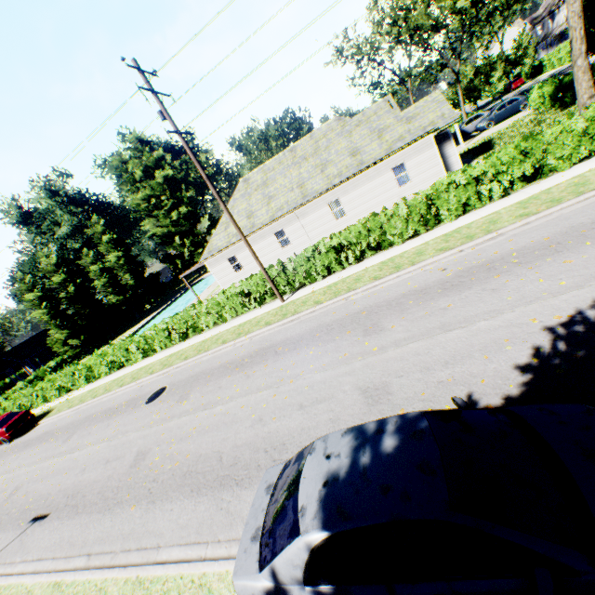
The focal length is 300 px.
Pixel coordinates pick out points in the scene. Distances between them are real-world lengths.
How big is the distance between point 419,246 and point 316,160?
1478 centimetres

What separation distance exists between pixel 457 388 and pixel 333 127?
24.1 meters

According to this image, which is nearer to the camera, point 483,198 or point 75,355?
point 483,198

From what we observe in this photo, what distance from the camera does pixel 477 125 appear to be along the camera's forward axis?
2984cm

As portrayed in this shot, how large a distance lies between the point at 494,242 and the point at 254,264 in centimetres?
1929

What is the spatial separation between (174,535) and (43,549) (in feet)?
16.7

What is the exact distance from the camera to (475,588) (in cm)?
254

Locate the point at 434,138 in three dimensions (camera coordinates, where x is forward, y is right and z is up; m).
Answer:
(20.11, 9.27, 10.78)

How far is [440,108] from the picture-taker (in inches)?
785

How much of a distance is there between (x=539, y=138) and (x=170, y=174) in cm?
4925

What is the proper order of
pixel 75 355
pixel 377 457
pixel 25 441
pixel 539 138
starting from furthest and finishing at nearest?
pixel 75 355 > pixel 25 441 > pixel 539 138 > pixel 377 457

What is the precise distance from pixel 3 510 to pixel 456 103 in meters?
66.2

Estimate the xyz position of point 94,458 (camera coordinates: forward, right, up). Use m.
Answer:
(11.28, -7.70, -6.12)

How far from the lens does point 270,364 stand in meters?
10.5

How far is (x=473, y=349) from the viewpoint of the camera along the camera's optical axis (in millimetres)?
6332

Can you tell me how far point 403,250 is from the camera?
13109 millimetres

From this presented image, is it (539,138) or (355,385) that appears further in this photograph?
(539,138)

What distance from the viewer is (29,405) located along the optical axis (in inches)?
1020

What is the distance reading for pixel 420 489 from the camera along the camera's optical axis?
9.54ft

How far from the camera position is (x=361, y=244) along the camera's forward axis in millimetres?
15023

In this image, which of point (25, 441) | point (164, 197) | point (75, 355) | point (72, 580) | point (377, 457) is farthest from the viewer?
point (164, 197)

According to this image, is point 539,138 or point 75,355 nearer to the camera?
point 539,138

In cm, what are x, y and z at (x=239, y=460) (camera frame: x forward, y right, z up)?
(711, -139, -390)
